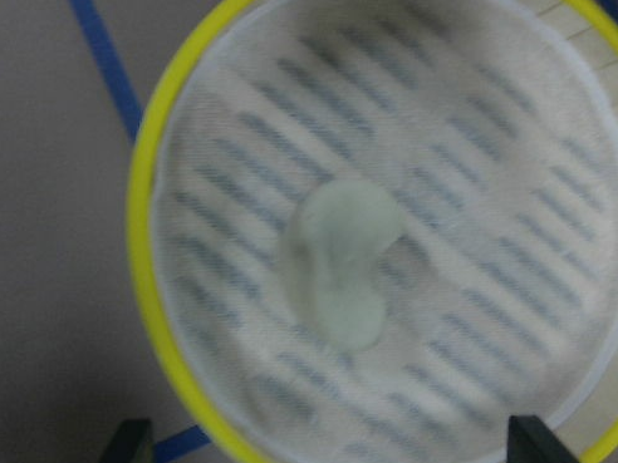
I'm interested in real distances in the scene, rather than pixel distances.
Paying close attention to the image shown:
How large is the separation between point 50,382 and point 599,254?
0.247 m

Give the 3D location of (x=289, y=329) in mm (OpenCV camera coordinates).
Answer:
(-8, 41, 246)

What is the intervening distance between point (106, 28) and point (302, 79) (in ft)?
0.281

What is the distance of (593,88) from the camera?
10.41 inches

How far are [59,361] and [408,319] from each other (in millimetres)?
149

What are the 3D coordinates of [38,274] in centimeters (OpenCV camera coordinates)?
(-11.0, 1.7, 23.3)

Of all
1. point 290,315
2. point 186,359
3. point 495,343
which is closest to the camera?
point 186,359

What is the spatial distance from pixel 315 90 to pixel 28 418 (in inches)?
7.12

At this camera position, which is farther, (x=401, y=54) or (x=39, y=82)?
(x=401, y=54)

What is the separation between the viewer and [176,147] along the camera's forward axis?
0.762 feet

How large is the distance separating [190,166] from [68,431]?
0.393 ft

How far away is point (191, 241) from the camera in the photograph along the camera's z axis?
9.31 inches

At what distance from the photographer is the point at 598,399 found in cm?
25.9

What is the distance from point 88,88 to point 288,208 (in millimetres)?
98

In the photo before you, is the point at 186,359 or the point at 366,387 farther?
the point at 366,387

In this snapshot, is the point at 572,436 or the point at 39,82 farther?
the point at 572,436

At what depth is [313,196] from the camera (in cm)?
24.9

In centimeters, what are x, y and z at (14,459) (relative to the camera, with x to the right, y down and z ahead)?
(-11.9, 9.2, 23.1)

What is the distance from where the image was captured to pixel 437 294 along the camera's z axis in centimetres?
26.3

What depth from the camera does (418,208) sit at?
26.2 cm

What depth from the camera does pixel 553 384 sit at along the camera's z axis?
0.269 meters

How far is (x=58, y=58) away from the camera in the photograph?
0.235m

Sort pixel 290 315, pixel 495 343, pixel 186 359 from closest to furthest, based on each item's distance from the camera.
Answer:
pixel 186 359 → pixel 290 315 → pixel 495 343
